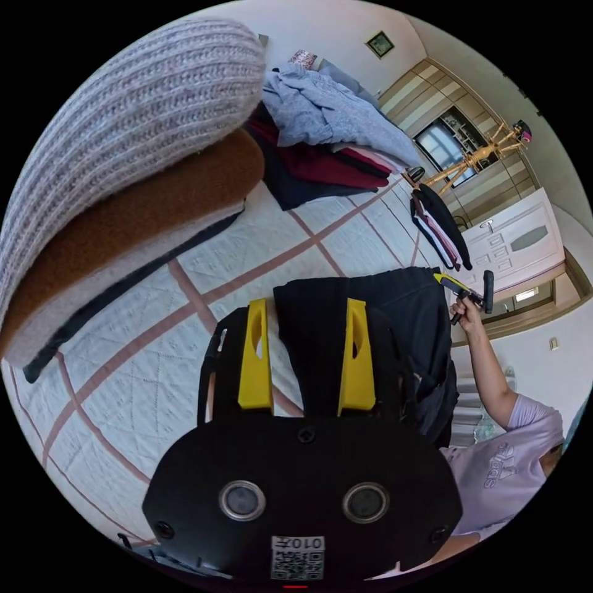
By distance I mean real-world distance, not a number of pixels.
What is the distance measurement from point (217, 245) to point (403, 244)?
0.440m

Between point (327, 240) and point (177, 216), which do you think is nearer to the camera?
point (177, 216)

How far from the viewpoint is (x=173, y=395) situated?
0.121 meters

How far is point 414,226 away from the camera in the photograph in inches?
19.90

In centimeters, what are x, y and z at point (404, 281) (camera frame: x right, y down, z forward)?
(21.2, -4.2, 30.8)

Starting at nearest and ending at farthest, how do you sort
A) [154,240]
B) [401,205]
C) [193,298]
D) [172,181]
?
[172,181]
[154,240]
[193,298]
[401,205]

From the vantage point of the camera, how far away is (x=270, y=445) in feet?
0.142

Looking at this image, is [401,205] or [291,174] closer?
[291,174]

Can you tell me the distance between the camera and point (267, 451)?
4.2cm

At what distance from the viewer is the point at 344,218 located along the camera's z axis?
306mm

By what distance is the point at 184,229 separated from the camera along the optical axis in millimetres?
130

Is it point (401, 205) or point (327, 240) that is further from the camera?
point (401, 205)

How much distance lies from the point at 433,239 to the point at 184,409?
0.821 m

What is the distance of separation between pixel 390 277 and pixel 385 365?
0.268 meters

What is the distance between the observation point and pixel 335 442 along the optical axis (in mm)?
44

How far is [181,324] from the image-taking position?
14.2 cm

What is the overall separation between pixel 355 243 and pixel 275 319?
21.1cm

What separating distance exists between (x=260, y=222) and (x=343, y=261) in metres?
0.138

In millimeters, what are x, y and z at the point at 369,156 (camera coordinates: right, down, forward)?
(120, -246, 215)

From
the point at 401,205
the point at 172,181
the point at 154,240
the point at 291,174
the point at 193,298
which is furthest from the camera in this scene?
the point at 401,205

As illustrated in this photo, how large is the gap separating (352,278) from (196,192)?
0.225 metres

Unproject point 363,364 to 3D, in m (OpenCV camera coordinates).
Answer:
(0.031, 0.029, 0.075)

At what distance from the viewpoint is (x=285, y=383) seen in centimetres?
17.2
